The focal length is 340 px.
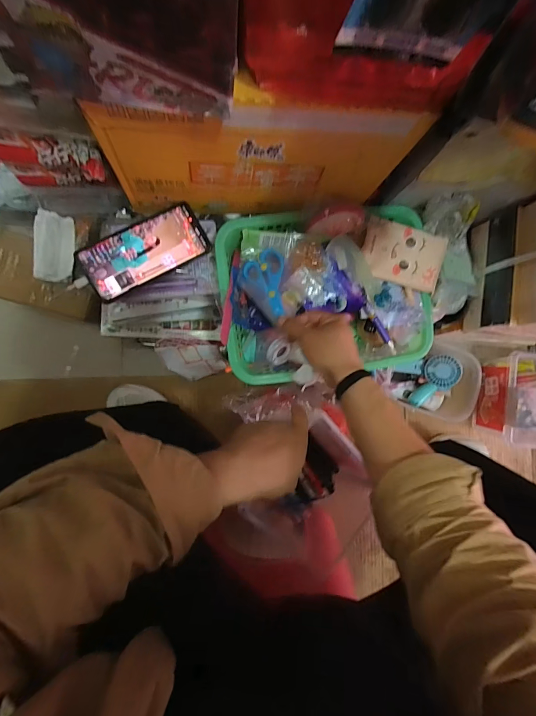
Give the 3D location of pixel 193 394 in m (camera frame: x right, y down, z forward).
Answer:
(-0.156, 0.076, 0.705)

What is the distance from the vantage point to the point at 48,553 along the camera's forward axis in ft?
0.665

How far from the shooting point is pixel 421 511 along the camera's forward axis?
0.290m

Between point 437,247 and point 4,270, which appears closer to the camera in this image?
point 437,247

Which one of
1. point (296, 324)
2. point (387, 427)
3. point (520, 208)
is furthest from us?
point (520, 208)

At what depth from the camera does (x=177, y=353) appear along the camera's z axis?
0.649 m

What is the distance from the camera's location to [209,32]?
21.6 centimetres

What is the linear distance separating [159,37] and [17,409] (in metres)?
0.680

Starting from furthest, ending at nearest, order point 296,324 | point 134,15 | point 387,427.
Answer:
1. point 296,324
2. point 387,427
3. point 134,15

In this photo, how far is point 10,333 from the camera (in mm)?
664

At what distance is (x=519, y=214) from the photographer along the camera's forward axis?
1.601 feet

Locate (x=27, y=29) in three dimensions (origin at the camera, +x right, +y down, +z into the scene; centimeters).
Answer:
(-15.3, -20.9, 21.6)

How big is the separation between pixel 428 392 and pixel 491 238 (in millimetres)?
322

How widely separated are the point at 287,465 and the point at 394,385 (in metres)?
0.415

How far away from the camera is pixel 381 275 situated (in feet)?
1.632

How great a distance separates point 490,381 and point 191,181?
724 mm

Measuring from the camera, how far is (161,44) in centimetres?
22.3

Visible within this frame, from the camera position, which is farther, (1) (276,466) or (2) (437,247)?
(2) (437,247)

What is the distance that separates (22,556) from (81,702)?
8.2cm

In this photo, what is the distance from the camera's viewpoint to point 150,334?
0.615 m

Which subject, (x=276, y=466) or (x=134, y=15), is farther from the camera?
(x=276, y=466)

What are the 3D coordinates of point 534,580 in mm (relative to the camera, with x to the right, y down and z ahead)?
(189, 158, 240)

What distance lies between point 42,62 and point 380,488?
1.428 ft
